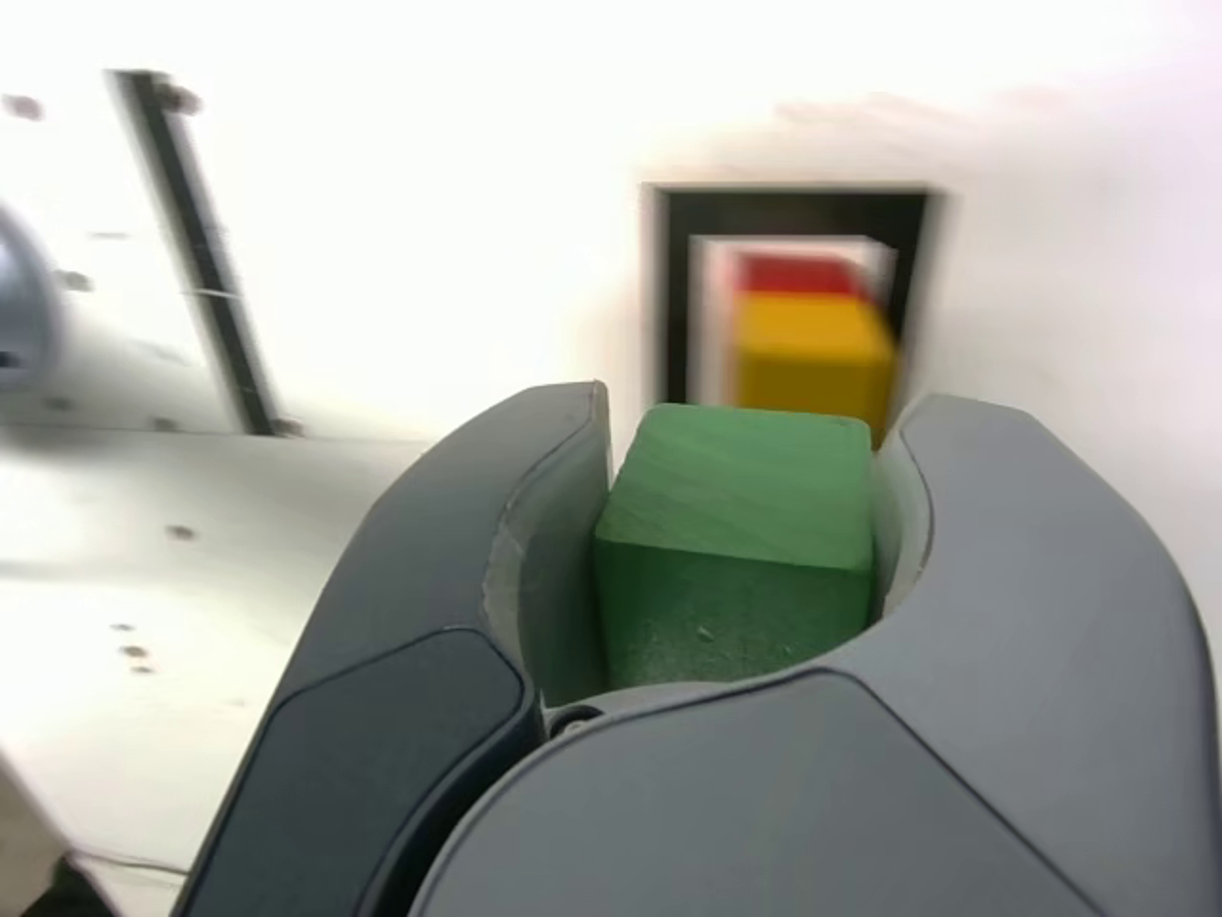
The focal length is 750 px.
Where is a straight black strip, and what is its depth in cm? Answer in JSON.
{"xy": [159, 132], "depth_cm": 27.0}
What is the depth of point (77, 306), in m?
0.32
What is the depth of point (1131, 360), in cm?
26.8
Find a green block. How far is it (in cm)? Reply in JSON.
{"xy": [732, 533], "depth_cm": 10.6}
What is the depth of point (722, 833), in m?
0.05
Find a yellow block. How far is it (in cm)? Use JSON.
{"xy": [816, 354], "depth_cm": 20.2}
